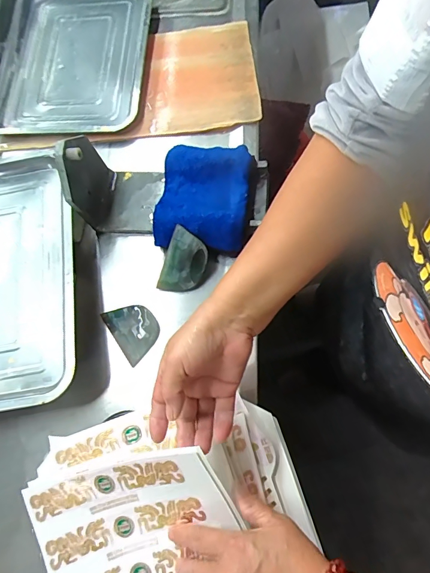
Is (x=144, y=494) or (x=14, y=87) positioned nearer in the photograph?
(x=144, y=494)

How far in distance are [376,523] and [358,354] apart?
0.701m

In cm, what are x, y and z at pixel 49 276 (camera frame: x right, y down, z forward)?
(-22.7, -1.4, 51.7)

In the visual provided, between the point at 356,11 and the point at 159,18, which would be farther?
the point at 356,11

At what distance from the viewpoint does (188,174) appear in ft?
1.714

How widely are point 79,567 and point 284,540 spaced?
0.720ft

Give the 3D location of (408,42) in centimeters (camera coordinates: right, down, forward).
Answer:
(12.0, -15.1, 23.3)

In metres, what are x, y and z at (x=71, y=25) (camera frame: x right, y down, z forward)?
(-0.282, -0.514, 0.740)

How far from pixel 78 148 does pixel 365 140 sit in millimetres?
342

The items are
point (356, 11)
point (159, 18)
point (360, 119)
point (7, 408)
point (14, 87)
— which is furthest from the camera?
point (356, 11)

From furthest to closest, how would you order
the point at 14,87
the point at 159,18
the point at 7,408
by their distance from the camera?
the point at 14,87
the point at 159,18
the point at 7,408

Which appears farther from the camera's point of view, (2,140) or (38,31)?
(38,31)

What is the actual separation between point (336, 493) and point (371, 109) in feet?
3.142

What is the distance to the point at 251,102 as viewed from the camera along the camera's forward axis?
2.004 ft

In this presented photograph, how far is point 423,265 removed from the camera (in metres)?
0.226

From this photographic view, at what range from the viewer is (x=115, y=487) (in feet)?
1.240

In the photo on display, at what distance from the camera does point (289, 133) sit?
90.3 centimetres

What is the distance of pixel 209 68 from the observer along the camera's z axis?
64.2 centimetres

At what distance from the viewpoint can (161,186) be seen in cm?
56.4

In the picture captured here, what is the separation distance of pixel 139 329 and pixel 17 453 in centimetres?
21.6

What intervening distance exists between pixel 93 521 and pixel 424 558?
881 mm

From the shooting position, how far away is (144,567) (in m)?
0.378

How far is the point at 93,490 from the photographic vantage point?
1.262 ft
